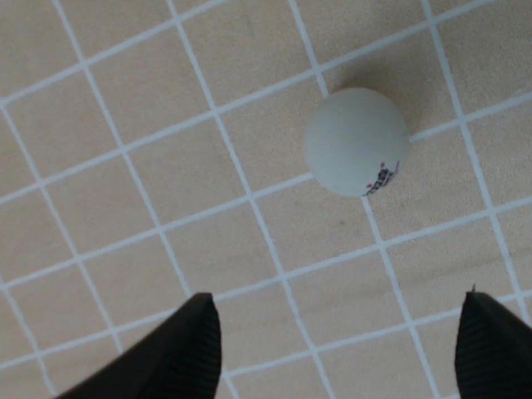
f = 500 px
Question: Should the operator aim the camera further left or right to frame the dark logo in the middle?
(A) right (B) left
Answer: (A) right

Question: Suppose someone pokes the ball so it slides left in the picture; does it go toward the centre or away from the centre of the frame?
(A) away from the centre (B) toward the centre
Answer: (B) toward the centre

